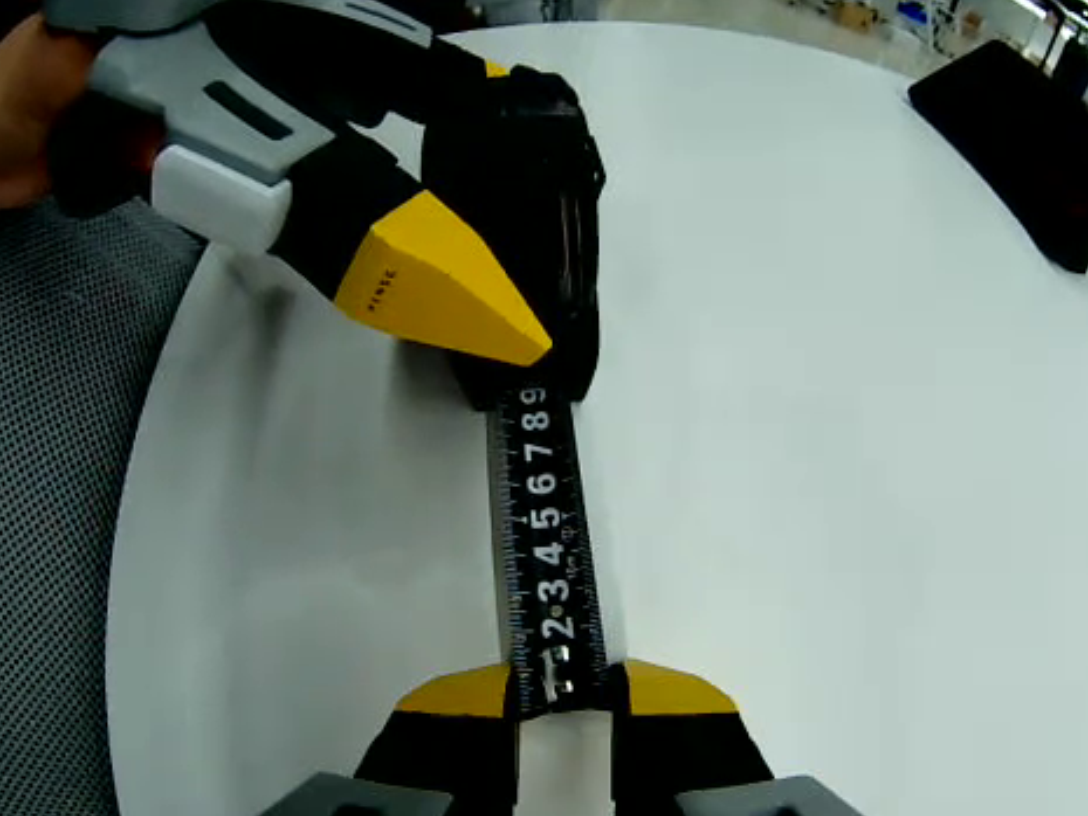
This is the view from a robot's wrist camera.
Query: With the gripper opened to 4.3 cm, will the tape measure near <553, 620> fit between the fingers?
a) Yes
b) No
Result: a)
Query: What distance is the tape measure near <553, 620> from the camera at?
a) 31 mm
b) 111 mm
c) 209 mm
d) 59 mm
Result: b)
